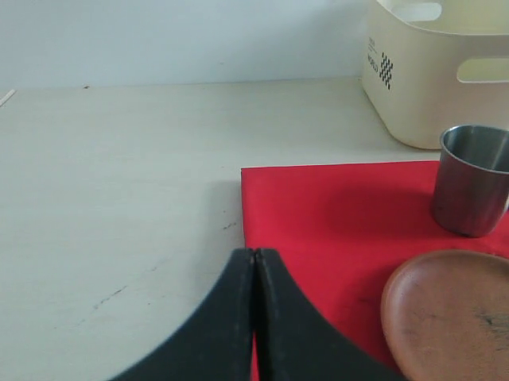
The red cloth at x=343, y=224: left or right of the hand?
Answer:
Pretty sure it's right.
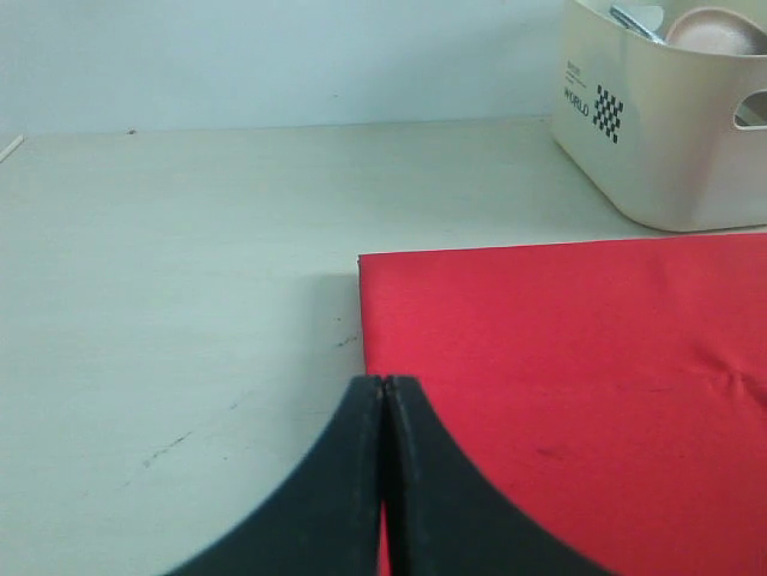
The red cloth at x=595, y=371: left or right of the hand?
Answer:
Pretty sure it's right.
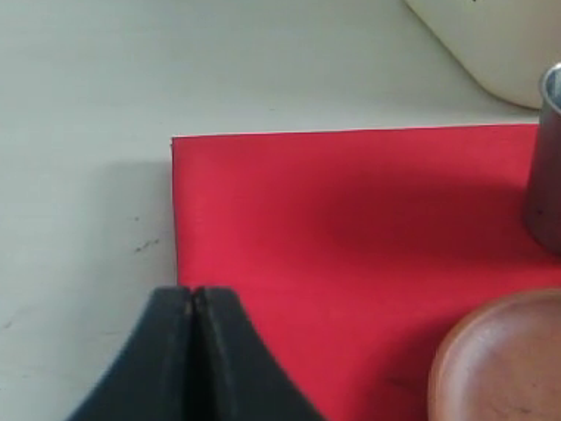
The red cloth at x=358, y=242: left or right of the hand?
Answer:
Pretty sure it's right.
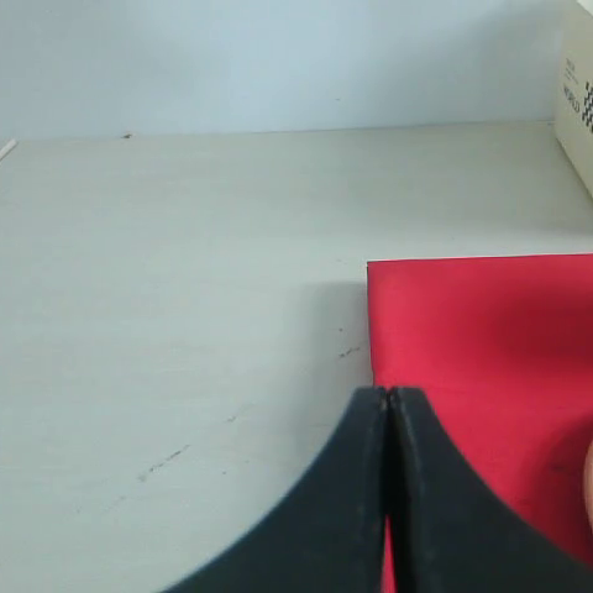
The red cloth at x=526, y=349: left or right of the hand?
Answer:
Pretty sure it's right.
